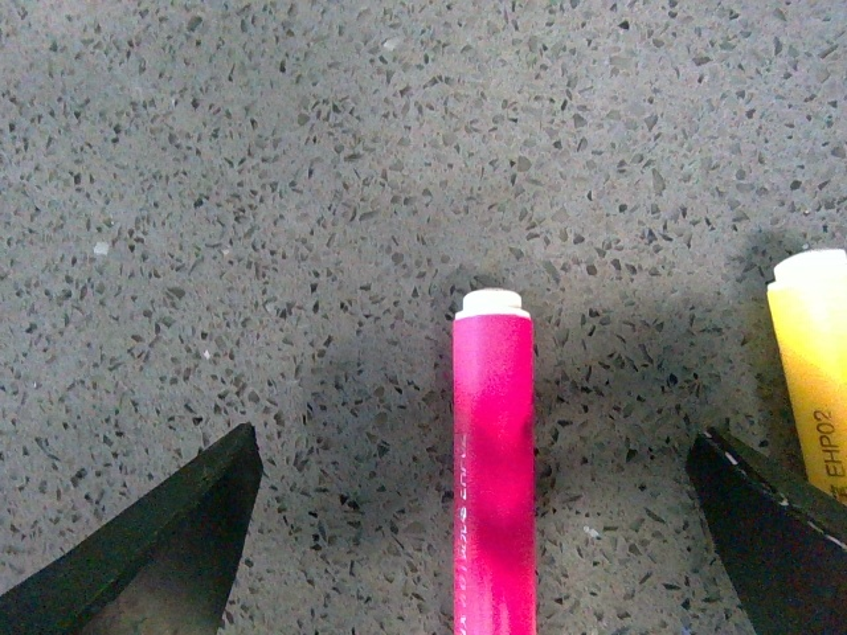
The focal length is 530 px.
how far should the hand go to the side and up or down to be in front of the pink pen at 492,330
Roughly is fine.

right by 0 cm, then up by 2 cm

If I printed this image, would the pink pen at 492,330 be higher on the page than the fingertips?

yes

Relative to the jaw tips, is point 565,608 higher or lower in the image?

lower

